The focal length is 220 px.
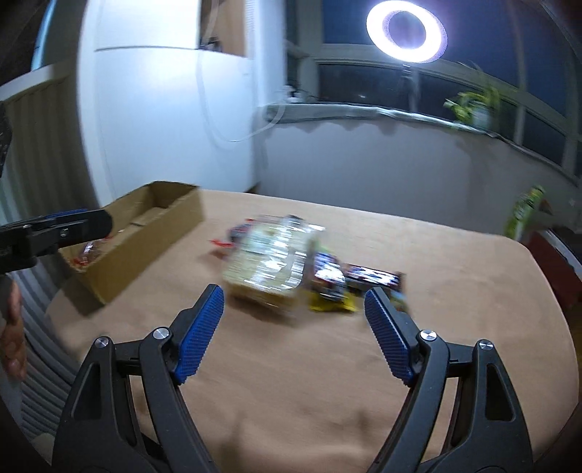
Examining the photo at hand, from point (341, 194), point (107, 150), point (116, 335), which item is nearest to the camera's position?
point (116, 335)

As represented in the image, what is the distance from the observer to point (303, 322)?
210mm

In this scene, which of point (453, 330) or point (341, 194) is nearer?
point (453, 330)

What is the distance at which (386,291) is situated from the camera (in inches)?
8.64

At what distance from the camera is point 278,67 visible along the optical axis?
839 millimetres

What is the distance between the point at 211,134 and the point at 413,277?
2.044ft

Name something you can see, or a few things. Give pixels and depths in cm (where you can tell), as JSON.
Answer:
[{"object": "large clear-wrapped tan pack", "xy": [269, 258]}, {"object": "yellow wrapper", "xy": [333, 304], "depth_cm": 22.3}, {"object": "dark blue bar", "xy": [367, 277], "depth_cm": 23.7}]

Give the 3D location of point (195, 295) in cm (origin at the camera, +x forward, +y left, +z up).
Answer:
(23.8, 11.2, -7.7)

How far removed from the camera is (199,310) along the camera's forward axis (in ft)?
0.284

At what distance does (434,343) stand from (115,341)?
0.279 meters

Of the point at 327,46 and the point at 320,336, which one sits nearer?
the point at 320,336

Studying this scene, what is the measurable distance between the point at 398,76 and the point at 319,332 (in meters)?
1.552

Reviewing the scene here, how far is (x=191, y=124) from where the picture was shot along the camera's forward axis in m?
0.510

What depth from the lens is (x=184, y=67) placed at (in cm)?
41.2

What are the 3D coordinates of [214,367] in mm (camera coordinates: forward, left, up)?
(164, 69, -122)

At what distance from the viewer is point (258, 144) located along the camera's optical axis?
0.833 m

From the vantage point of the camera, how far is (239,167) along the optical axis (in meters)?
0.779

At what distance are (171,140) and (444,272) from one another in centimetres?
61.2
